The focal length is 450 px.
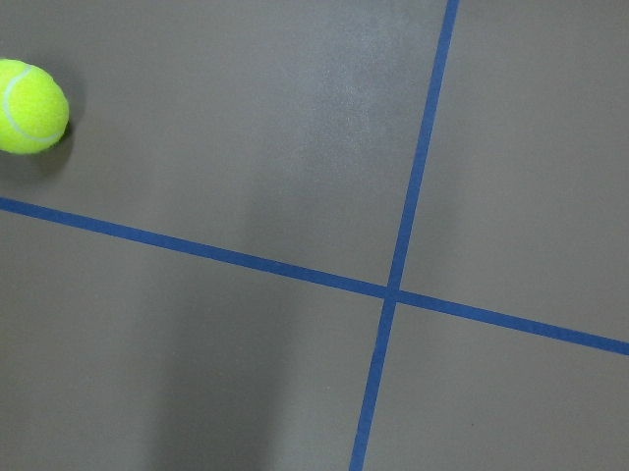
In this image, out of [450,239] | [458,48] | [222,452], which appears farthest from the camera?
[458,48]

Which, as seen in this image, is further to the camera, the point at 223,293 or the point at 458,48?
the point at 458,48

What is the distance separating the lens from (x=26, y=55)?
1.268ft

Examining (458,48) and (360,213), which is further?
(458,48)

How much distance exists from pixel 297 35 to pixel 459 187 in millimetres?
193

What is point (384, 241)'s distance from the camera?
0.373 m

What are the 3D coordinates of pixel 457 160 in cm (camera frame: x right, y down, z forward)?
(12.1, -6.2, 38.5)

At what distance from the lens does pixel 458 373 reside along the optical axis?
0.359m

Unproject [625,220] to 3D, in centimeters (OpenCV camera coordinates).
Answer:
(26.3, -1.1, 38.2)

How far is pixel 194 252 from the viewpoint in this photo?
36.7 cm

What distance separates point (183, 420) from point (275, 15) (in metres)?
0.347

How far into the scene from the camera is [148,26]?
39.4cm

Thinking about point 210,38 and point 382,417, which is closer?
point 382,417

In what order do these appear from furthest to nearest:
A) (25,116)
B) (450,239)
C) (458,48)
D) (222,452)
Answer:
1. (458,48)
2. (450,239)
3. (222,452)
4. (25,116)

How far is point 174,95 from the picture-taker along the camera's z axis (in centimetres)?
38.5

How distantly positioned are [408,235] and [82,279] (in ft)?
0.871

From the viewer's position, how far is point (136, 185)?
0.373m

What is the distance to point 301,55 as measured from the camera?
39.5 cm

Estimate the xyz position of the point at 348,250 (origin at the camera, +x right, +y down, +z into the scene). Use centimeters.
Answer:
(2.8, 1.4, 37.1)

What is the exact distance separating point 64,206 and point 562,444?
0.441 metres

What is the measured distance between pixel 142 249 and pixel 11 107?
13.5 cm

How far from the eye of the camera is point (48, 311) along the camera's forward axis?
1.171 ft

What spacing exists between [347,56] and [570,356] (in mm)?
311
